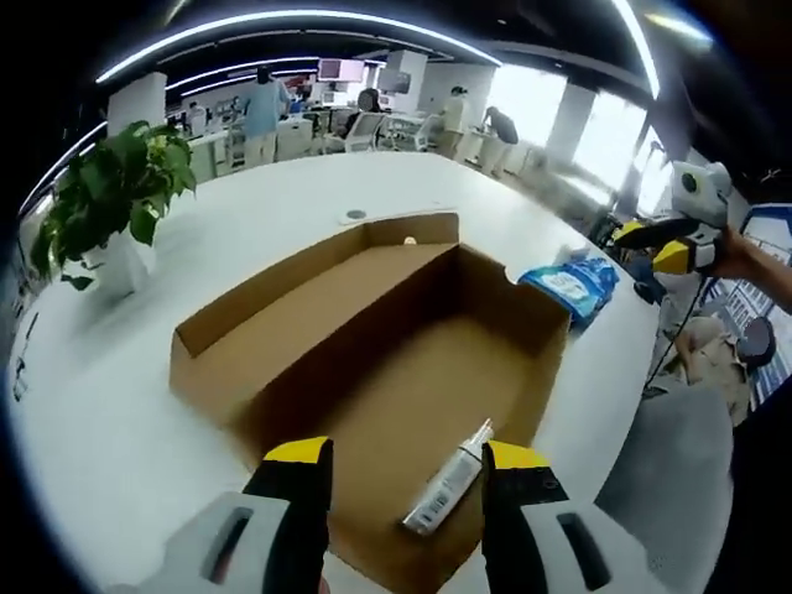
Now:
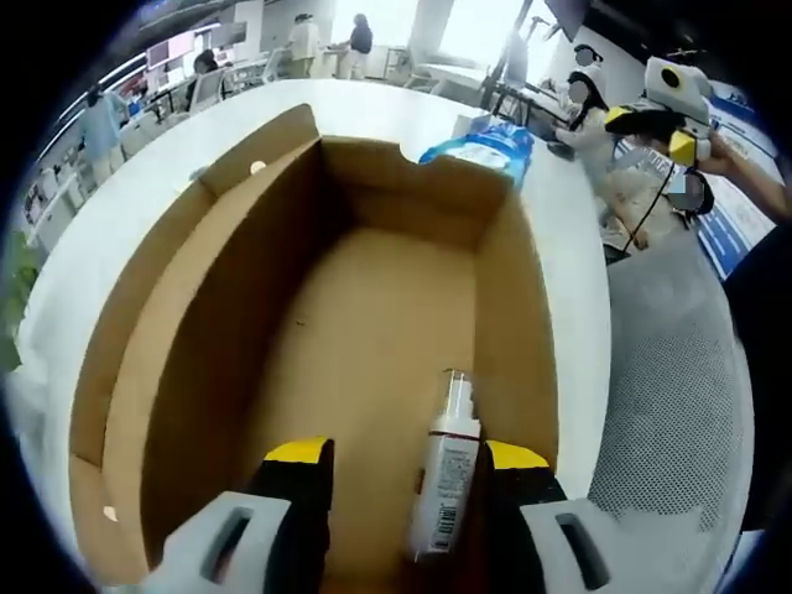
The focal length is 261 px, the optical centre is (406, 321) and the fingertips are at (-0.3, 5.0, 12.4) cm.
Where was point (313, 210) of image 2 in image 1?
[437, 290]
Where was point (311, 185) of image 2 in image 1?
[442, 273]
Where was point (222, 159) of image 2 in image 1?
[385, 221]
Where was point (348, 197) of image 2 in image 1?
[463, 289]
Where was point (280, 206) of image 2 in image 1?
[416, 282]
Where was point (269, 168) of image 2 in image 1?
[418, 248]
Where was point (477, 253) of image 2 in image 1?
[535, 357]
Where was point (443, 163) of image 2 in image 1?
[530, 289]
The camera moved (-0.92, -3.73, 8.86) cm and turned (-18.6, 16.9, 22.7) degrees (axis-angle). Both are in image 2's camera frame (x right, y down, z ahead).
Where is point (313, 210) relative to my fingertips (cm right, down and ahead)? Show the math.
In image 1: (437, 290)
Lens distortion: too large to triangulate
Estimated depth ≈ 18.6 cm
Right of the camera ≈ -7.4 cm
Down from the camera ≈ -8.8 cm
From the fingertips = (right, down, depth) - fingertips = (-7.4, -8.8, 18.6) - (-0.3, 5.0, 12.4) = (-7.1, -13.8, 6.2) cm
Would closing now pinch that exact spot? no
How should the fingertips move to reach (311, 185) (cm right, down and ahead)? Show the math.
In image 1: (442, 273)
Lens distortion: too large to triangulate
Estimated depth ≈ 16.8 cm
Right of the camera ≈ -7.2 cm
Down from the camera ≈ -10.3 cm
From the fingertips = (right, down, depth) - fingertips = (-7.2, -10.3, 16.8) - (-0.3, 5.0, 12.4) = (-6.9, -15.3, 4.4) cm
Would closing now pinch that exact spot? no
